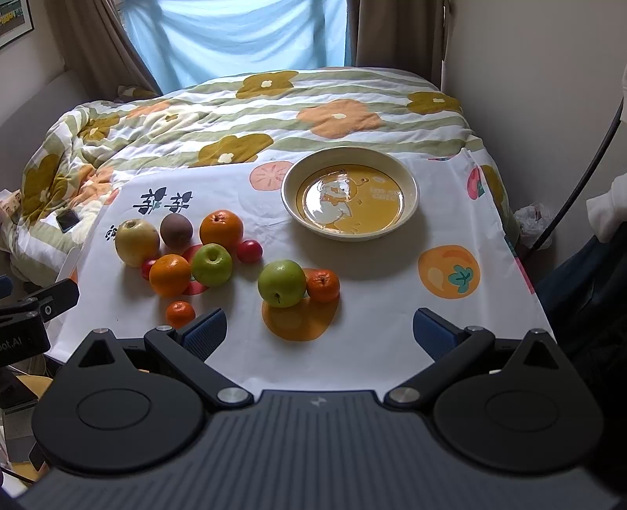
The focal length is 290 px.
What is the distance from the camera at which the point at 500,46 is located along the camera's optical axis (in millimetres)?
743

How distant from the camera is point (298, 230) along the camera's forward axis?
0.408 metres

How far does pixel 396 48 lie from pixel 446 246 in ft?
4.533

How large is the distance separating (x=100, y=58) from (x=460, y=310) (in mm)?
2073

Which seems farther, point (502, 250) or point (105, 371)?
point (502, 250)

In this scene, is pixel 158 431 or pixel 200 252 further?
pixel 200 252

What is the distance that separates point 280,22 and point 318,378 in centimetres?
168.7

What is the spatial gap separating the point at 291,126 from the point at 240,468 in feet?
3.222

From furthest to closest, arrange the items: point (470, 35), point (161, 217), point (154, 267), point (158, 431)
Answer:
point (470, 35) → point (161, 217) → point (154, 267) → point (158, 431)

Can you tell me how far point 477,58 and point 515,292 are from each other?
1153 mm

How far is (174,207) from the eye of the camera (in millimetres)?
458

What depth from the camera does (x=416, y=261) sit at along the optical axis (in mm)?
364

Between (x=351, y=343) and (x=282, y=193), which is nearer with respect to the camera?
(x=351, y=343)

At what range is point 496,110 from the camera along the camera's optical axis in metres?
0.900

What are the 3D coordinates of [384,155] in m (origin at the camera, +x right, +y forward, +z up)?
(0.109, 0.453, 0.139)

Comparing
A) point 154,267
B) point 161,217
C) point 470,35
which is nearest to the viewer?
point 154,267

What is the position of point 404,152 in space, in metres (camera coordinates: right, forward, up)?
(0.254, 0.800, 0.257)

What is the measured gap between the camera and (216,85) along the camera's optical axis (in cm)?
121.1

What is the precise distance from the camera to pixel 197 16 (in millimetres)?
1175

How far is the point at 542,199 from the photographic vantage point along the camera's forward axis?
72.9 centimetres

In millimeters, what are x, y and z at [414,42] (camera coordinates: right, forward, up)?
(511, 1222, 1046)

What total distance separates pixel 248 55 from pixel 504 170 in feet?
4.744

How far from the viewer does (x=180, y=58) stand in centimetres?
135.7
